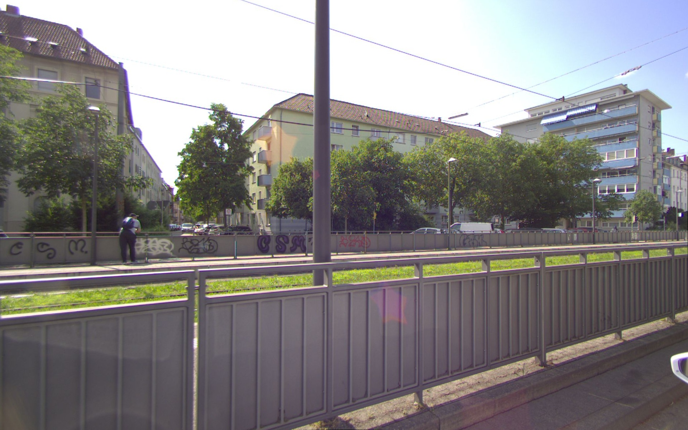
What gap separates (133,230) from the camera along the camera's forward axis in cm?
1136

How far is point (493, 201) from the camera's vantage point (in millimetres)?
38475

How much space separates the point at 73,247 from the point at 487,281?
1191 centimetres

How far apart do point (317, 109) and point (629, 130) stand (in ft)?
246

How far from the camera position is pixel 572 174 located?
43.7 m

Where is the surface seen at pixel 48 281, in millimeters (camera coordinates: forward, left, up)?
(8393, 7099, -1461)

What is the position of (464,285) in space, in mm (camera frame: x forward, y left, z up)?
(8592, -2863, -1593)

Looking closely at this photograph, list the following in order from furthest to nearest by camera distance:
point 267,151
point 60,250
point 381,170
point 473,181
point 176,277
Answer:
point 267,151 > point 473,181 > point 381,170 > point 60,250 > point 176,277

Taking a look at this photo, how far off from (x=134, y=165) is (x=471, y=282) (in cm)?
6211

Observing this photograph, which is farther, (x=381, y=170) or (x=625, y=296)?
(x=381, y=170)

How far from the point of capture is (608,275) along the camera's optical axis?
3.83 meters

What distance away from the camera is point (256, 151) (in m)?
47.2

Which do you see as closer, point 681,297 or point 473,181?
point 681,297

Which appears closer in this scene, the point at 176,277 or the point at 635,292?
the point at 635,292

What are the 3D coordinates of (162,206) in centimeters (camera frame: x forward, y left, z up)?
(2303, 1205, 72)

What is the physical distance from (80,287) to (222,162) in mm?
33445

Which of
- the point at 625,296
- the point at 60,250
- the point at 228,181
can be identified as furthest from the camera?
the point at 228,181

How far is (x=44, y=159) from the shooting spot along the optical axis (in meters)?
15.7

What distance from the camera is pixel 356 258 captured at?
12811 millimetres

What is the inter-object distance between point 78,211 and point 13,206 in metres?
13.2

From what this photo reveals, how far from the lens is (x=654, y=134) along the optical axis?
61.8 m

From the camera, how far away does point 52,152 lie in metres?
16.3

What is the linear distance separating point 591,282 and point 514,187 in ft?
132
